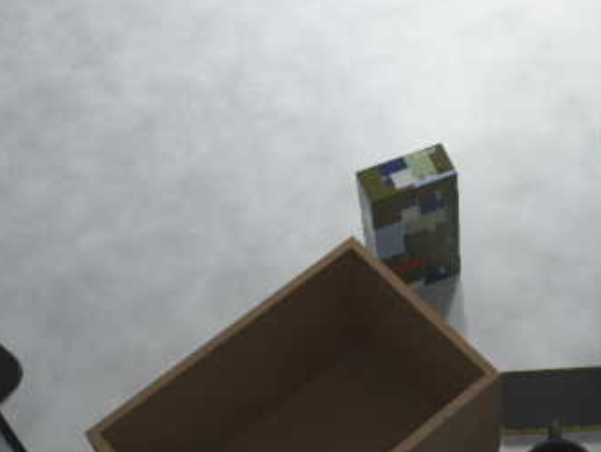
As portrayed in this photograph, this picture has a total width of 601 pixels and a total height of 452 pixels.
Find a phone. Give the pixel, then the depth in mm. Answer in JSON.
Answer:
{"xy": [571, 398], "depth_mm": 1250}

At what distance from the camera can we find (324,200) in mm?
1438

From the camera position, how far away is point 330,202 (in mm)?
1435

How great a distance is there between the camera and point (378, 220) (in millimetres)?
1237

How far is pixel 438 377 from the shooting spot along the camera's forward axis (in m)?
1.207

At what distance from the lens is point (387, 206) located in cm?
122.4

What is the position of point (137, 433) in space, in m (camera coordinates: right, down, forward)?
(-0.144, 0.184, 1.149)

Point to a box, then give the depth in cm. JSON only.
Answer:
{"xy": [412, 215], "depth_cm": 124.9}

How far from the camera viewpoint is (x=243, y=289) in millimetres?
1382

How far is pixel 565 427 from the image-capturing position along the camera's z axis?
123.3 centimetres

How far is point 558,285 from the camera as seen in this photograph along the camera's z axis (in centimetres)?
133.7
